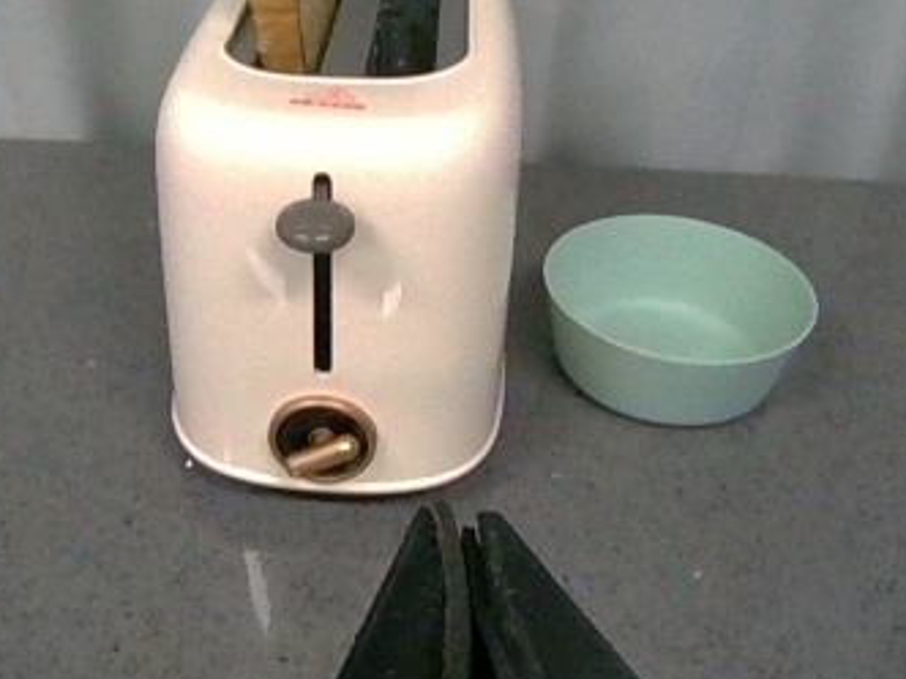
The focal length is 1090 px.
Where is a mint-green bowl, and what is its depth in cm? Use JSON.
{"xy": [678, 317], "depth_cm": 54.1}
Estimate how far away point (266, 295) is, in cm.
36.7
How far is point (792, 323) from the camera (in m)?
0.481
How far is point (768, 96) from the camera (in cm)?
66.6
